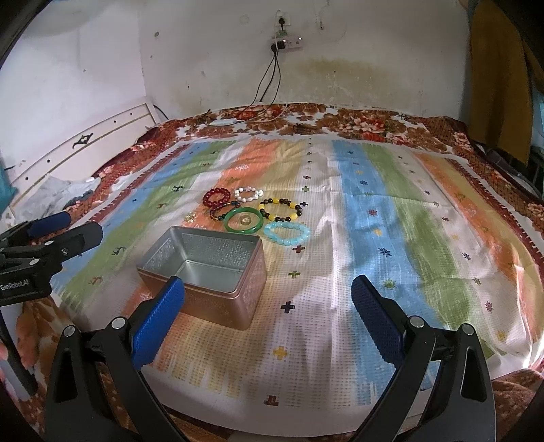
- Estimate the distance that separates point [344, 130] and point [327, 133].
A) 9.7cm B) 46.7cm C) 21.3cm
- A
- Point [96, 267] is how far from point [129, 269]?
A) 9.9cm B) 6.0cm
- A
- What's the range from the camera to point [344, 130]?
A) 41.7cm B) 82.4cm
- B
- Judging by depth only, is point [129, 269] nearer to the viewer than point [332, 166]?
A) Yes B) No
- A
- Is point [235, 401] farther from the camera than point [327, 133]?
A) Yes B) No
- B
